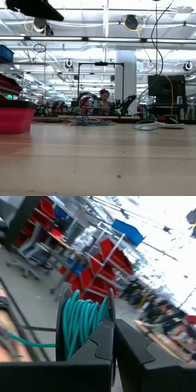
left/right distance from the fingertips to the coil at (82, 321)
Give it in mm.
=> left 20
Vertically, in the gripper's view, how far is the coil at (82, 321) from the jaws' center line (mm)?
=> up 4
